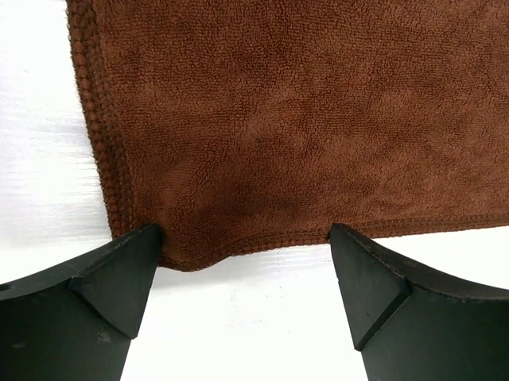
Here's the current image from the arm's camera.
Tell me if the stitched hem at pixel <103, 159> is further right than the fingers.
No
How much reach is still needed along the approach axis to get level with the stitched hem at pixel <103, 159> (millimetres)? Roughly is fine.
17 millimeters
